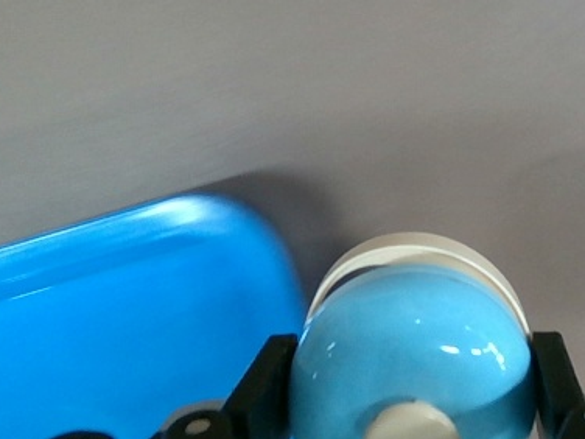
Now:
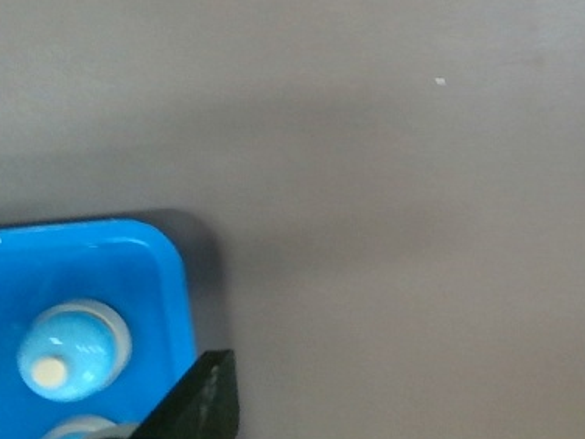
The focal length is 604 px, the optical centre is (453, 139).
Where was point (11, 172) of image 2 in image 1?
[8, 162]
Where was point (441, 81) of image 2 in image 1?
out of view
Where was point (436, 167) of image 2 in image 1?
out of view
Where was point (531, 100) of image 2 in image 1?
out of view
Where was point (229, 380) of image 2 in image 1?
on the gripper
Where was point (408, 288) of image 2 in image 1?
out of view
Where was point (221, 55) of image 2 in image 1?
out of view
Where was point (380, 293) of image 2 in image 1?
out of view
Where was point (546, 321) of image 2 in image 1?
out of view
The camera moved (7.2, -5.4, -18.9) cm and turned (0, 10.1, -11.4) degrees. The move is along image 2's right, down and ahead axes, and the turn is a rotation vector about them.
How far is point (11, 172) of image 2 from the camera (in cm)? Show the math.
Match in image 1: (8, 162)
Lens distortion: small
Without the rotation = (8, 162) rotated by (0, -10.1, 11.4) degrees = (-177, 51)
Disparity in x = -177 − 11 = -188 px
Pixels from centre = -177 − 453 = -630 px
Depth = (focal length × move right − pixels from centre × move ahead) / disparity = (604 × 7.2 − (-630) × (-18.9)) / (-188) = (4348.8 − 11907) / (-188) = -7558.2 / (-188) = 40.2 cm
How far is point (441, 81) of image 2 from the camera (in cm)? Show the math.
Match in image 1: out of view, so can't triangulate
Depth by eye ≈ 42.5 cm
